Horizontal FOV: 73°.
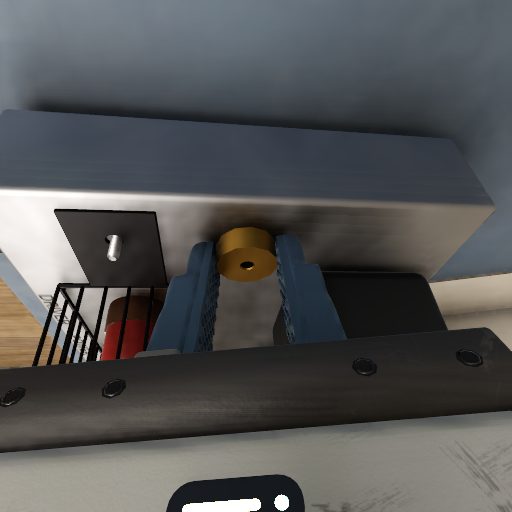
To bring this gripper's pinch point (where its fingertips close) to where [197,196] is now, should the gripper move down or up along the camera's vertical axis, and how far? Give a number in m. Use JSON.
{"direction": "up", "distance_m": 0.025}

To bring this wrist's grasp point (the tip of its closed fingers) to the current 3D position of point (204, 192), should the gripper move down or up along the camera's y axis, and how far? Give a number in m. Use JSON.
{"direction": "up", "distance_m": 0.027}

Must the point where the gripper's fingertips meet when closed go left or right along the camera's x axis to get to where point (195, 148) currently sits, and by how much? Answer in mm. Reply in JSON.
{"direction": "left", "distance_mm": 24}

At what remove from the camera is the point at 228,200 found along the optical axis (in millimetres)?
144

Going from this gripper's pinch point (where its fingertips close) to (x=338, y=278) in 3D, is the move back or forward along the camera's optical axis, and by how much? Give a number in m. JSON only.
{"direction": "forward", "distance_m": 0.021}

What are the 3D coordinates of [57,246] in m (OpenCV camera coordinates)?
(-0.091, -0.004, 0.160)

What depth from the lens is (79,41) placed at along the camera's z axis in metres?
0.151

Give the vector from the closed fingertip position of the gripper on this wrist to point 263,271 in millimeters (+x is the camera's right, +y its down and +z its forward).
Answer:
(8, 7, -2)

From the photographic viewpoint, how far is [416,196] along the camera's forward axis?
0.519 feet

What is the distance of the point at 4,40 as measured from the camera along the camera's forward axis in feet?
0.486

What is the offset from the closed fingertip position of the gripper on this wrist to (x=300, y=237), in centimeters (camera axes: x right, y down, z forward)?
(2.6, -0.9, 0.3)

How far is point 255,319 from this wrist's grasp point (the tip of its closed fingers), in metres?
0.084

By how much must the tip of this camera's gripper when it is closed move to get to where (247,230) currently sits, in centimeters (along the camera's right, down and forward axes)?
(0.0, -1.2, -1.3)

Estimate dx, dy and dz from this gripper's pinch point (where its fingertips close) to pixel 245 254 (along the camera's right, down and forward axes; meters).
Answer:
(0.000, -0.001, -0.014)

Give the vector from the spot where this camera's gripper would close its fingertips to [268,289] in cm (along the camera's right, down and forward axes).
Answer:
(1.2, 1.9, 4.1)

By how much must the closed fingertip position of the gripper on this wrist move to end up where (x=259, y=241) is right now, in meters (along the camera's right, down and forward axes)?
(0.006, -0.007, -0.015)

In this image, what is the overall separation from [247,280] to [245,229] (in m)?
0.028

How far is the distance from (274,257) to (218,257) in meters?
0.025

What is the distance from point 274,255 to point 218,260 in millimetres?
25

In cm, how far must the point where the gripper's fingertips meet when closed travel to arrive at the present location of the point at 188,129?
6.8
